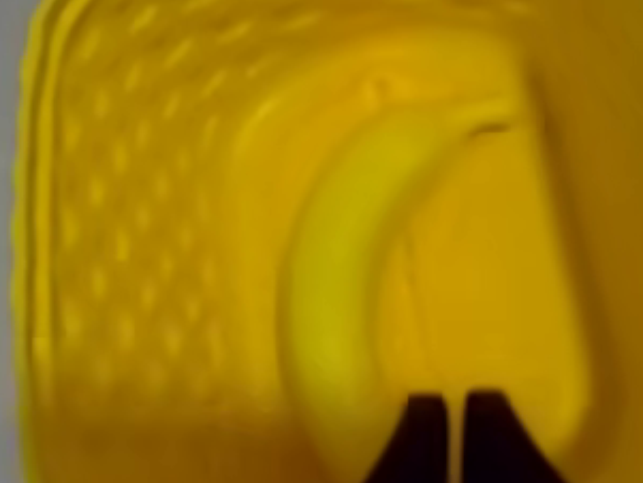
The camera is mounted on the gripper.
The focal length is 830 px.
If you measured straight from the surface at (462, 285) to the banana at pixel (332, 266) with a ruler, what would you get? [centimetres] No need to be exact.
5 cm.
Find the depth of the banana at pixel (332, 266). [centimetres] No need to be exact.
30 cm.
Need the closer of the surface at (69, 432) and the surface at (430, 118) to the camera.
The surface at (69, 432).
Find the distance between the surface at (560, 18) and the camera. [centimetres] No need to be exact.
27 cm.
